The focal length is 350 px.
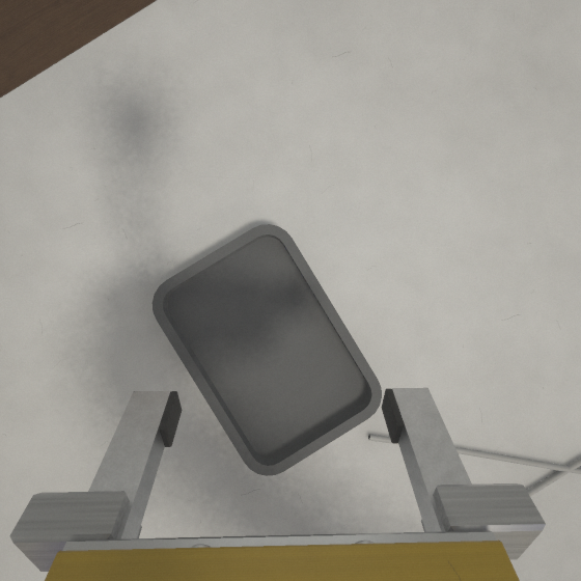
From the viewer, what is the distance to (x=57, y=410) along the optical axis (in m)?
0.22

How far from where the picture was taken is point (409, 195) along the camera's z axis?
9.10 inches

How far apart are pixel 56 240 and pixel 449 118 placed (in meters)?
0.27

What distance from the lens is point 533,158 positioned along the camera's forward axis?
234 mm

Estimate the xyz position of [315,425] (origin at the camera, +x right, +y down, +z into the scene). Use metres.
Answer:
(0.017, 0.088, 0.226)

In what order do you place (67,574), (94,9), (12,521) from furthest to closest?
(94,9)
(12,521)
(67,574)

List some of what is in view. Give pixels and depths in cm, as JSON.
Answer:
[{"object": "tray", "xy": [267, 350], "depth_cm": 22.5}]

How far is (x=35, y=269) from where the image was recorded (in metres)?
0.22

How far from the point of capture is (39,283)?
22.4cm

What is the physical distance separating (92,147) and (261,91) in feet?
0.38

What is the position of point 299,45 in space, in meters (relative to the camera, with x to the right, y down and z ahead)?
(0.006, -0.162, 0.229)

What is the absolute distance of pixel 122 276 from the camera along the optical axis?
0.23 metres

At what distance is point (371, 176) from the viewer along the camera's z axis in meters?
0.23

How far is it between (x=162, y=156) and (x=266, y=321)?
0.13 m

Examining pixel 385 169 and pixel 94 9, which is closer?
pixel 385 169

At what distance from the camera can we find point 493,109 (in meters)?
0.23

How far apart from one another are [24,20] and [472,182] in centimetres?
143.3

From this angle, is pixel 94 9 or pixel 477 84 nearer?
pixel 477 84
